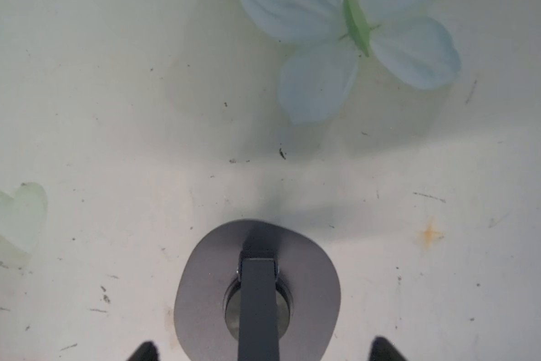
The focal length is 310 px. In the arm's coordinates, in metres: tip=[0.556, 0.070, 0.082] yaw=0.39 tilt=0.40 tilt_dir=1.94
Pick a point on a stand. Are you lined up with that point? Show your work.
Stand: at (202, 310)
Going straight down, the gripper lands at: (257, 336)
Error right in the image ≈ -0.028 m
Error up in the image ≈ -0.016 m (measured in the arm's xy plane; from this camera angle, the point appears above the landing spot)
Image right, in the arm's axes = (cos(yaw), sin(yaw)) = (cos(0.39), sin(0.39)) = (0.925, 0.380)
Image up, in the arm's axes = (-sin(yaw), cos(yaw)) = (-0.380, 0.925)
Move = error right × image right + error up × image up = -0.028 × (0.925, 0.380) + (-0.016) × (-0.380, 0.925) = (-0.020, -0.025) m
Target = tip + move = (0.556, 0.070) + (-0.020, -0.025) = (0.536, 0.045) m
Length of the move = √((-0.020)² + (-0.025)²) = 0.032 m
Lined up (within 0.02 m)? 0.032 ≥ 0.02, so no
